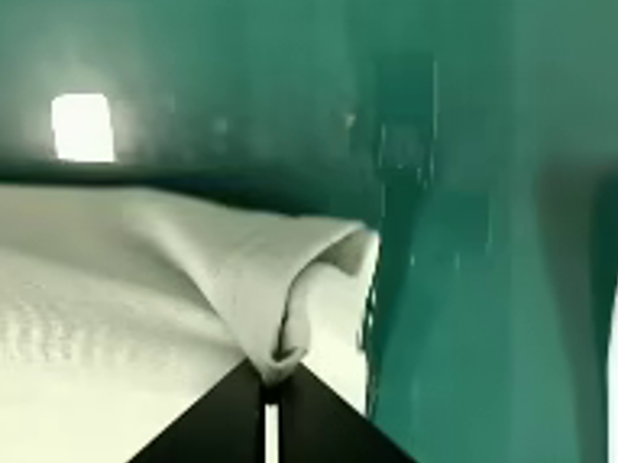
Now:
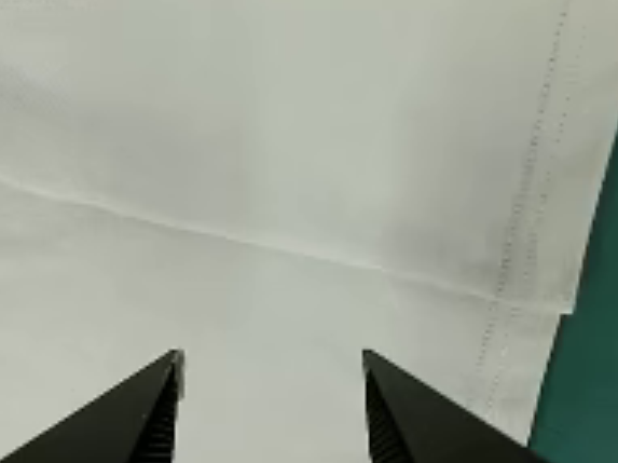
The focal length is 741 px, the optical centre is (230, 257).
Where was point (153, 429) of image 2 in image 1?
on the gripper
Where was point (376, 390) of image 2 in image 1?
on the gripper
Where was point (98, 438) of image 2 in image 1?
on the gripper
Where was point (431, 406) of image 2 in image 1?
on the gripper
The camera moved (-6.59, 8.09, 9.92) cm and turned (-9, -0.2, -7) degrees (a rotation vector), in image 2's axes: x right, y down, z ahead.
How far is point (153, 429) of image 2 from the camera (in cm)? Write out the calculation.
Same point in image 1: it moves with the camera, so can't triangulate
Depth by eye ≈ 14.3 cm
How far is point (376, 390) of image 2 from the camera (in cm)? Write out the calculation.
Same point in image 1: it moves with the camera, so can't triangulate
Depth by eye ≈ 15.1 cm
